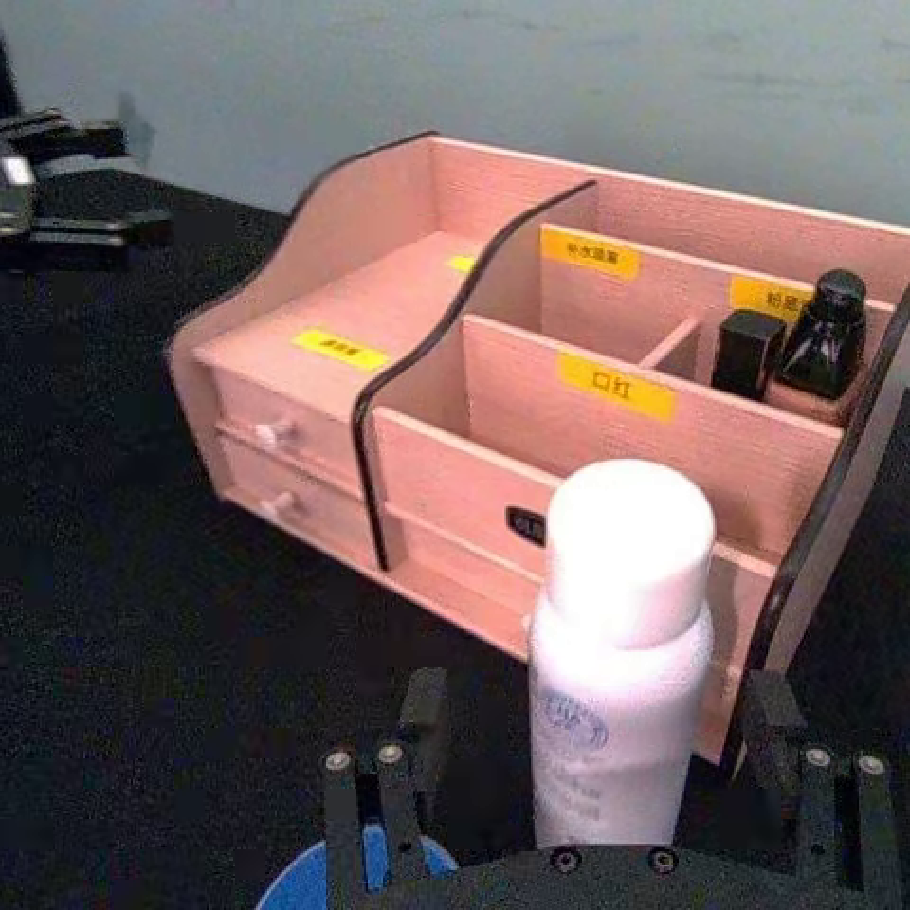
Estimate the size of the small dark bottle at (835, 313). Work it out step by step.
Physical size ≈ 4.2 cm
Edges: (810, 392), (850, 271)
Size in pixels = √((850 − 810)² + (392 − 271)²) = 127 px
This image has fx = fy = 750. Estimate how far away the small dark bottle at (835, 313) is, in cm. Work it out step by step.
Distance = focal length × physical size ÷ size in pixels = 750 × 4.2 ÷ 127 = 24.8 cm
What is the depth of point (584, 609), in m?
0.154
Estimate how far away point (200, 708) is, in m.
0.281
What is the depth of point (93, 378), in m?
0.466
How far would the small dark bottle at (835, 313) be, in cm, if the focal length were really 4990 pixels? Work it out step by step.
Distance = focal length × physical size ÷ size in pixels = 4990 × 4.2 ÷ 127 = 165.0 cm
